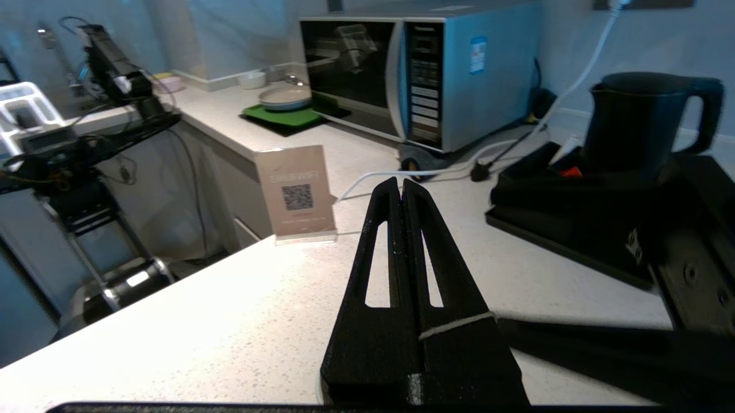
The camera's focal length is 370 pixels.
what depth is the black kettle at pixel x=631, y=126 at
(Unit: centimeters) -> Depth: 56.3 centimeters.
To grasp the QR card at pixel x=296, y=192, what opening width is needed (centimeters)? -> 10.1 centimeters wide.
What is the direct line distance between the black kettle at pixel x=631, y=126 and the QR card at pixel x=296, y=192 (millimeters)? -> 523 millimeters
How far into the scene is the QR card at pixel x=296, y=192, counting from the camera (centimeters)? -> The depth is 57.5 centimeters.
